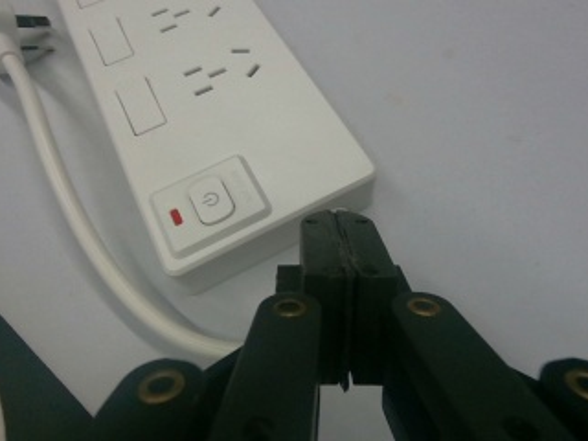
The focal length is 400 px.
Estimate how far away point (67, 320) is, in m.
0.154
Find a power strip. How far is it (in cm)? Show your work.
Location: (241, 155)
Endpoints: (117, 147), (304, 72)
Apparent size = √((304 − 117)² + (147 − 72)²) = 201 px
Real size ≈ 8.3 cm
Distance = focal length × real size ÷ apparent size = 400 × 8.3 ÷ 201 = 16.5 cm
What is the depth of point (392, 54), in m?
0.209
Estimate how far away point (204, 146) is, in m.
0.157
